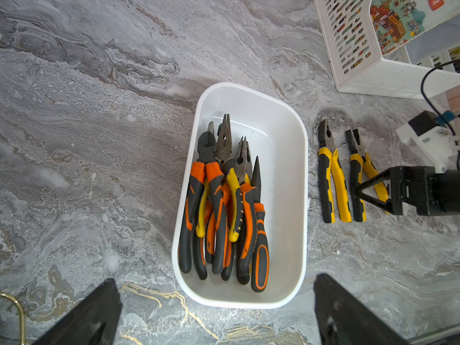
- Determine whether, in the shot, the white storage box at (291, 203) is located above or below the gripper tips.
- Above.
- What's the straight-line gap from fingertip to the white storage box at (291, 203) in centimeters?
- Approx. 20.6 centimeters.
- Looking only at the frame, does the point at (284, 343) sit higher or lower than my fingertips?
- Lower.
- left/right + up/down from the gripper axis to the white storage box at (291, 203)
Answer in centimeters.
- 10.2 centimeters to the right; 7.4 centimeters down.
